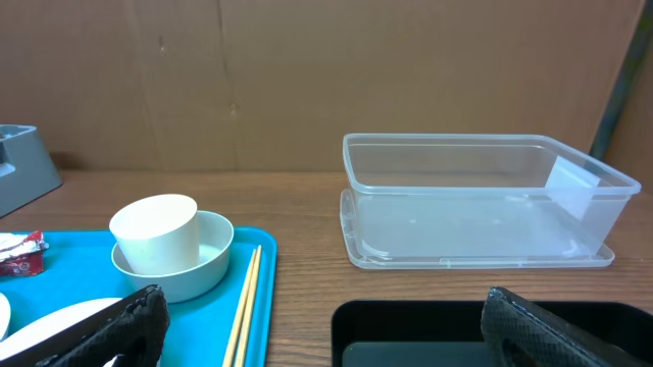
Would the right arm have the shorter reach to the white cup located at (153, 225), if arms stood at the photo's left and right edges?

no

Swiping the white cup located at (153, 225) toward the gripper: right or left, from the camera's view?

right

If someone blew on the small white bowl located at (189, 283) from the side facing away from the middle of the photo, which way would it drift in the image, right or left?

right

